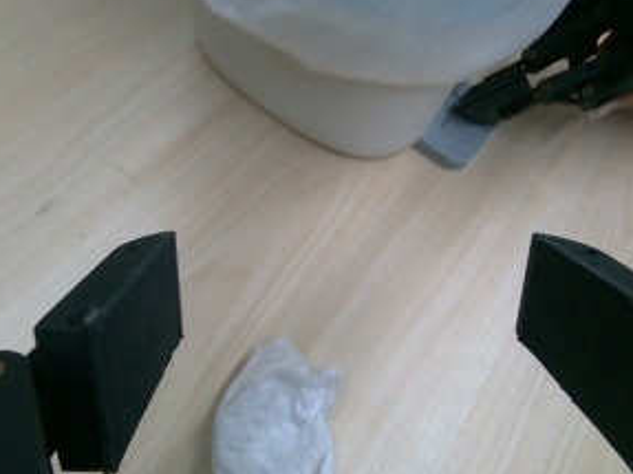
| depth of the spot at (267, 78) | 0.27 m. |
| proximity winner the spot at (301, 87) vs the tissue seen at (274, 428) | The tissue seen at (274, 428). |
| farther target (the spot at (607, 223), the spot at (320, 334)) | The spot at (607, 223). |
